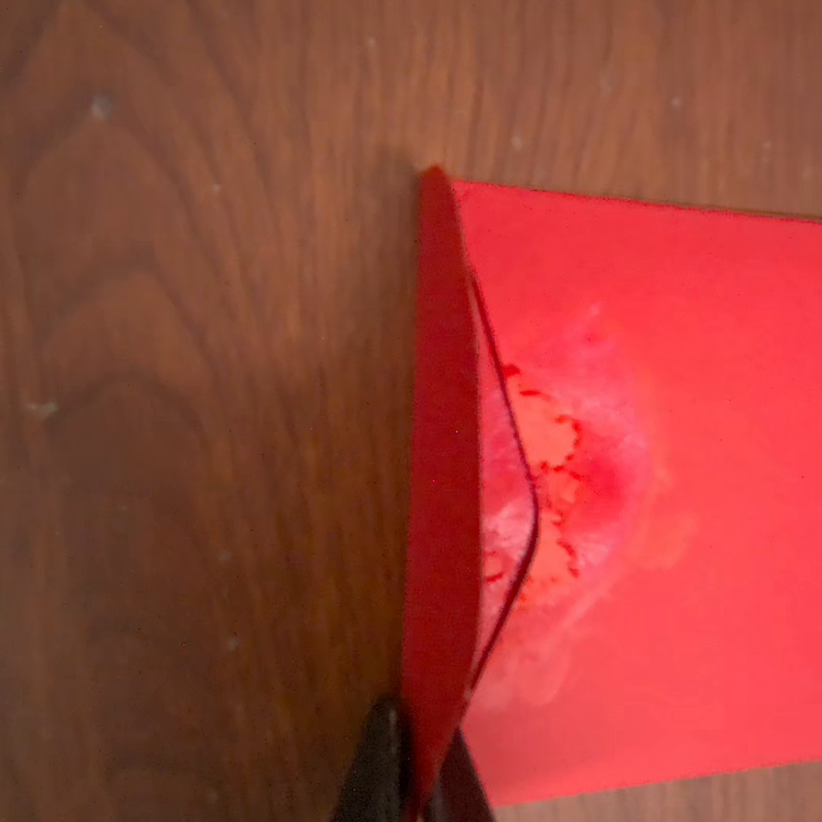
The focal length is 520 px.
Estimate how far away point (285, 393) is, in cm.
8.6
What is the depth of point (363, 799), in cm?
6.8
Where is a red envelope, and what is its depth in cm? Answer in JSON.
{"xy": [713, 345], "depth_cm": 9.8}
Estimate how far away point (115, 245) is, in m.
0.078
